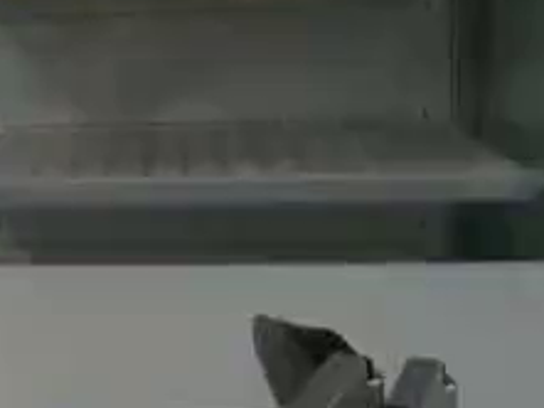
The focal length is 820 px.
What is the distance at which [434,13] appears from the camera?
1.515m

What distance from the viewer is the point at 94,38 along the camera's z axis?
1.468 metres

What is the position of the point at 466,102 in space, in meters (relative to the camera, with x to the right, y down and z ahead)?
(0.327, -0.180, 1.531)

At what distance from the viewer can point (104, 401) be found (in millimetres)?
429

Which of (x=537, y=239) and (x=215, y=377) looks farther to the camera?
(x=537, y=239)

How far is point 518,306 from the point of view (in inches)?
23.04

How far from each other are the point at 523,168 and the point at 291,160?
0.317 meters

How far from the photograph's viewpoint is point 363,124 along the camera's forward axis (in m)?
1.522

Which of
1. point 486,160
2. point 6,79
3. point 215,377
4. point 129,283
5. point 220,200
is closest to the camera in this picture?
point 215,377

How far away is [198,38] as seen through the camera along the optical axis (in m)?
1.487

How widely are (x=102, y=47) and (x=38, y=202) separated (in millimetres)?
439

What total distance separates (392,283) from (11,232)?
1059 mm

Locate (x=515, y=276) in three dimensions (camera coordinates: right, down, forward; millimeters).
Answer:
(168, 51, 638)

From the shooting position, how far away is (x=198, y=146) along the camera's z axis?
4.443ft

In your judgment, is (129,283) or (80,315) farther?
(129,283)

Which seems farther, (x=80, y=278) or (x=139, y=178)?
(x=139, y=178)

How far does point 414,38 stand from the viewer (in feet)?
4.993

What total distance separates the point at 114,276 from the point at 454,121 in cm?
103.9

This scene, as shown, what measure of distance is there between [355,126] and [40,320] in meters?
1.041

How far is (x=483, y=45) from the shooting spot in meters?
1.493

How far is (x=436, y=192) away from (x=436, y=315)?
2.150ft

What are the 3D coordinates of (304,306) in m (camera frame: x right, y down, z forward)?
(0.018, 0.068, 0.569)

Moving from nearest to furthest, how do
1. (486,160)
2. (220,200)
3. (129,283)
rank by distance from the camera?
(129,283)
(220,200)
(486,160)
